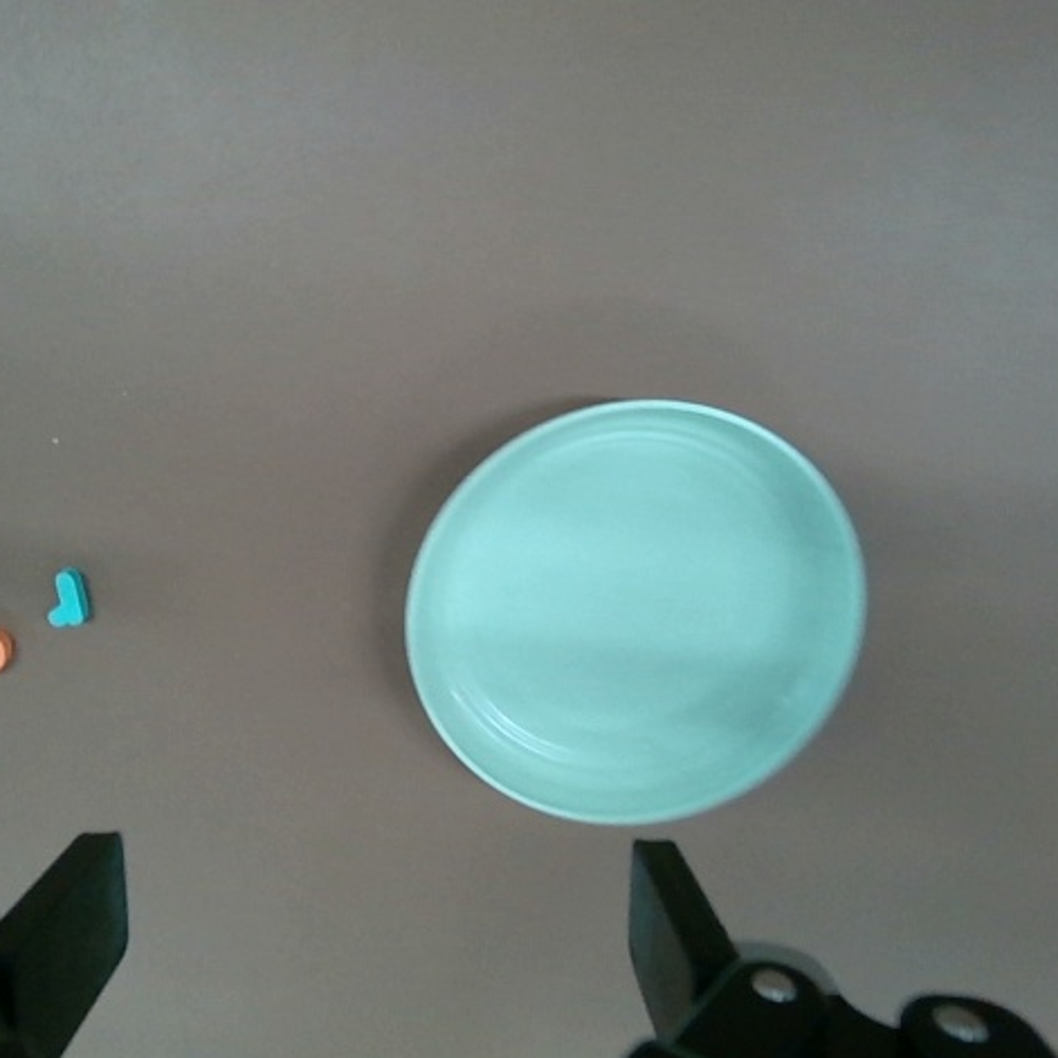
I'm wondering whether the green plate is less wide than 13 inches.
A) Yes
B) No
Answer:
A)
What distance separates the green plate from the camera?
A) 7 inches
B) 16 inches
Answer:
B)
